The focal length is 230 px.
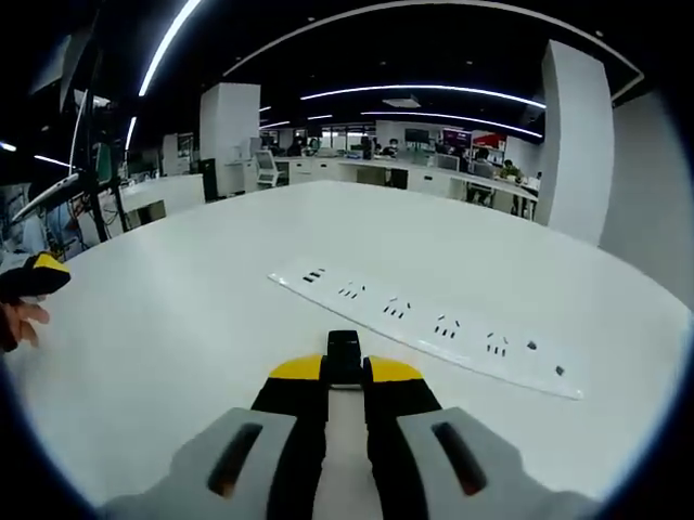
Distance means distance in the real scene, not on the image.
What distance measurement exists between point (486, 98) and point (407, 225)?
16.381 feet

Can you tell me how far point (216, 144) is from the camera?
3352mm

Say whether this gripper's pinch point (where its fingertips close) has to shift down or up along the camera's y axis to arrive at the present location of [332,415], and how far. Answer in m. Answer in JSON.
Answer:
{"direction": "down", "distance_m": 0.025}

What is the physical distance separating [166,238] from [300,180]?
262.4 cm

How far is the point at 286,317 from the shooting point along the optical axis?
0.552 feet

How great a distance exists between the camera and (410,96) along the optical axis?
3.90 meters

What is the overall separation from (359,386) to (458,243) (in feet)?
0.87

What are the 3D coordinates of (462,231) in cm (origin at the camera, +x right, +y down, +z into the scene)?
(20.1, -5.0, 35.8)

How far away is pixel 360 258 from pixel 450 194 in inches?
79.16

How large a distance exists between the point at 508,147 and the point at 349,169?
13.536 ft

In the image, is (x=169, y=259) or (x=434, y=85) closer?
(x=169, y=259)

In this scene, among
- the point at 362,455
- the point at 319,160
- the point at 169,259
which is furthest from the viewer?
the point at 319,160

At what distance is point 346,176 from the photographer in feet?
8.11

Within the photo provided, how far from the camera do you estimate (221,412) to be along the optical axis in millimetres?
92

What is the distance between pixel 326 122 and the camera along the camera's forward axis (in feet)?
16.14

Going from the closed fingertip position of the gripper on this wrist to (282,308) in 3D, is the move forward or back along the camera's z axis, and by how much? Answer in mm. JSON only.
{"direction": "forward", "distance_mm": 51}

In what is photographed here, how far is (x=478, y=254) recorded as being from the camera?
27.7 cm

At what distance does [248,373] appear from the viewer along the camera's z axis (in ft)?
0.39

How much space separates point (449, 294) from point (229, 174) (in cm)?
448.6

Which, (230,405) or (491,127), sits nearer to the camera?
(230,405)

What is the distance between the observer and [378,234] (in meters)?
0.33

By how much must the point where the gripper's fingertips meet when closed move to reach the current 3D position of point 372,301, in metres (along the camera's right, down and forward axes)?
(0.011, -0.021, 0.061)

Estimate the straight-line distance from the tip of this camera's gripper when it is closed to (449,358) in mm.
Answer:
58

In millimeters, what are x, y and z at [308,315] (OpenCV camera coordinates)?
(-29, 43, 172)

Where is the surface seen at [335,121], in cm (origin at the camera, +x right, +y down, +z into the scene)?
(-24.7, -339.6, 490.0)

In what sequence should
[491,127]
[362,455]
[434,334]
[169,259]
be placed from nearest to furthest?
[362,455]
[434,334]
[169,259]
[491,127]
